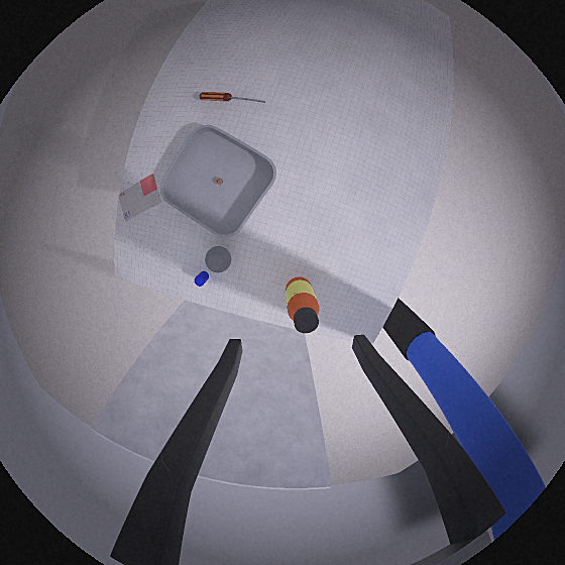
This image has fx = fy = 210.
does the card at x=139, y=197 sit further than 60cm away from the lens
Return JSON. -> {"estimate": false}
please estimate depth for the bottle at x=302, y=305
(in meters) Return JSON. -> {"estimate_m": 0.254}
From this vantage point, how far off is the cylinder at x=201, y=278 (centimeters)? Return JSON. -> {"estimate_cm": 30.3}
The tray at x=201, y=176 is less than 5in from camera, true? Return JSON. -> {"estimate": false}
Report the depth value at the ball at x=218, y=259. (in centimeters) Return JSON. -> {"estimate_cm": 27.8}
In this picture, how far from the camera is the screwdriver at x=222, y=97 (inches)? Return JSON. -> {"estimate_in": 8.3}
